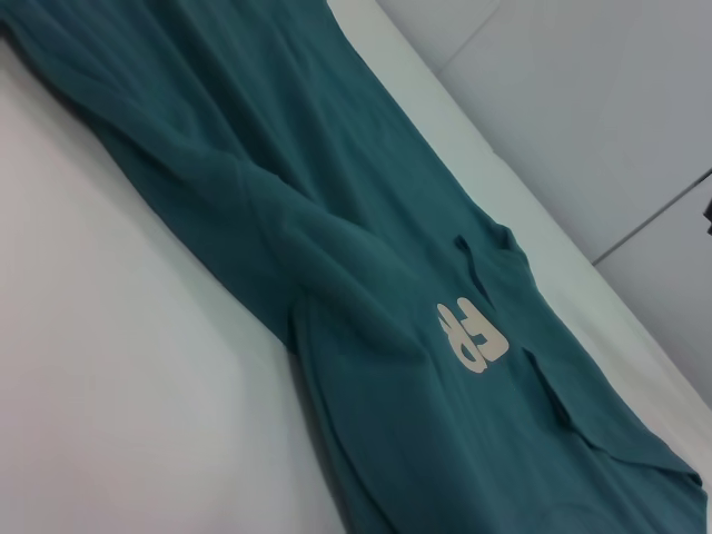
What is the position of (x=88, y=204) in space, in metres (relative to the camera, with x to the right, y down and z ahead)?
(-0.100, -0.026, 0.262)

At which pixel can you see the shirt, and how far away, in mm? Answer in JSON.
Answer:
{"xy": [335, 223], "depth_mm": 308}

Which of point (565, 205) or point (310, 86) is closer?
point (310, 86)

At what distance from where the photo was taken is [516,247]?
1.985 ft

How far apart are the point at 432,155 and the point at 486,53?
1.454 ft

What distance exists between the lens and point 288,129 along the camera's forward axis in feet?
1.478

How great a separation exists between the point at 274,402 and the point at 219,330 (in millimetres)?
35

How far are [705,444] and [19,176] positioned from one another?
2.266 feet

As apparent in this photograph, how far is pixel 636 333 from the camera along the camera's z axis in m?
0.811

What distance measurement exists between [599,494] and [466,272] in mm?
177

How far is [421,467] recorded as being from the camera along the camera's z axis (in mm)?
255

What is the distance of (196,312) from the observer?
0.868 feet

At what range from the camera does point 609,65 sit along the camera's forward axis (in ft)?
3.066

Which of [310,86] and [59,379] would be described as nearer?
[59,379]

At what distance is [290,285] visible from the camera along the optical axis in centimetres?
29.5

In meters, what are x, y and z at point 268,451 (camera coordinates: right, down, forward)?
(-0.029, 0.064, 0.244)

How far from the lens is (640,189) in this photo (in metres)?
0.912

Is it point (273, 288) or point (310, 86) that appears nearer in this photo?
point (273, 288)
